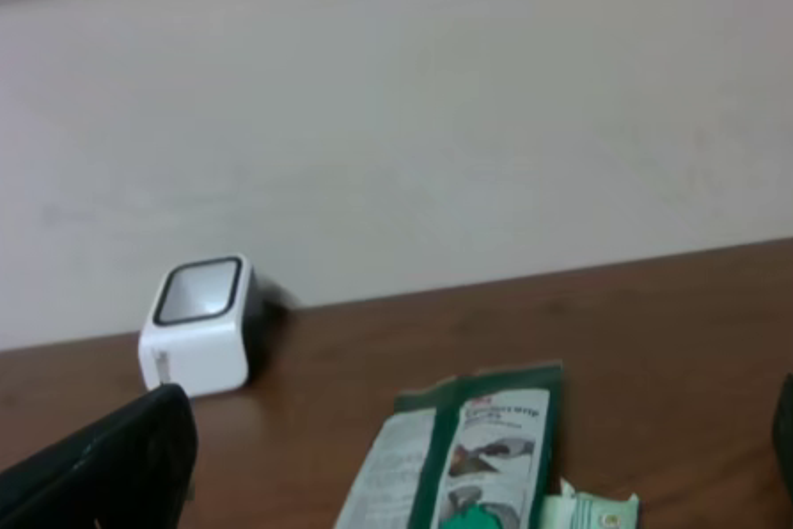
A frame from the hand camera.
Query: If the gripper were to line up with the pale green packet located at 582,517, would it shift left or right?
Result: Right
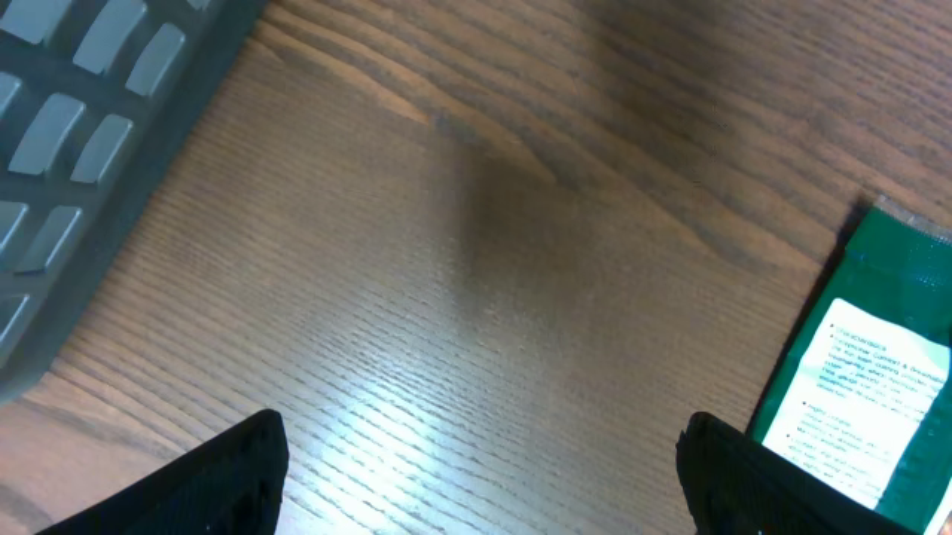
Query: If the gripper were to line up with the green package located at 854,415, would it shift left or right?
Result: Right
